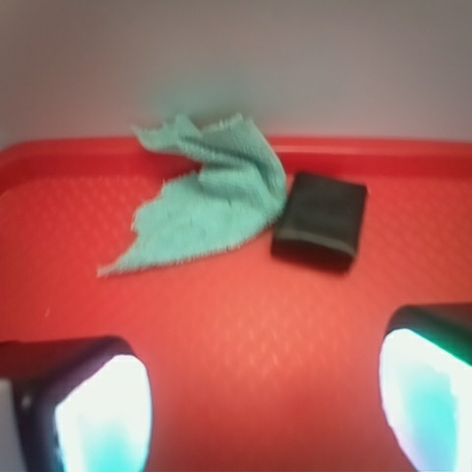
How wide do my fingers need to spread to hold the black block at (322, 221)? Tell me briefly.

The black block at (322, 221) has a width of 3.9 centimetres.

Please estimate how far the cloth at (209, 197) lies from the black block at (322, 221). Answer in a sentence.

The direct distance between the cloth at (209, 197) and the black block at (322, 221) works out to 6.7 centimetres.

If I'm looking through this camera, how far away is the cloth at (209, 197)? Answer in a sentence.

The cloth at (209, 197) lies at roughly 18.7 centimetres from the camera.

